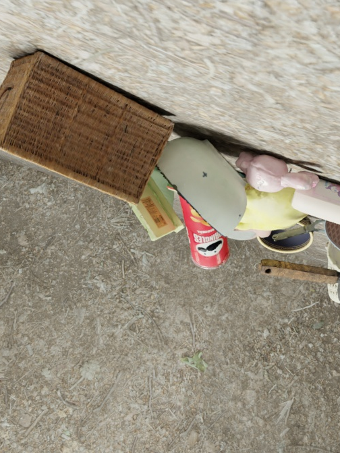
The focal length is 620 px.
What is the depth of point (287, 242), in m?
1.22
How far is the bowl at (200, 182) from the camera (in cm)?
83.3
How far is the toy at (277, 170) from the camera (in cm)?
80.4
